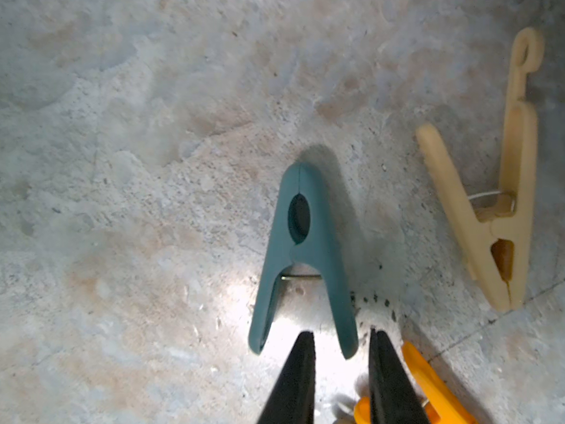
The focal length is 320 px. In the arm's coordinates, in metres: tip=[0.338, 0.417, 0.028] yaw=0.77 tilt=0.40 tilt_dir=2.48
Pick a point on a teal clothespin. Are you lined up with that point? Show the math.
Teal clothespin: pixel (305, 249)
Going straight down, the gripper lands at: (335, 329)
Offset right in the image ≈ -0.010 m
Offset up in the image ≈ 0.025 m
Image right, in the arm's axes = (cos(yaw), sin(yaw)) = (cos(0.77), sin(0.77)) = (0.718, 0.696)
Image up, in the arm's axes = (-sin(yaw), cos(yaw)) = (-0.696, 0.718)
Move = offset right * image right + offset up * image up = -0.010 * (0.718, 0.696) + 0.025 * (-0.696, 0.718) = (-0.025, 0.011) m
New position = tip + move = (0.338, 0.417) + (-0.025, 0.011) = (0.313, 0.428) m
Distance to move = sqrt((-0.025)^2 + 0.011^2) = 0.027 m
Lined up (within 0.02 m)? 0.027 >= 0.02, so no
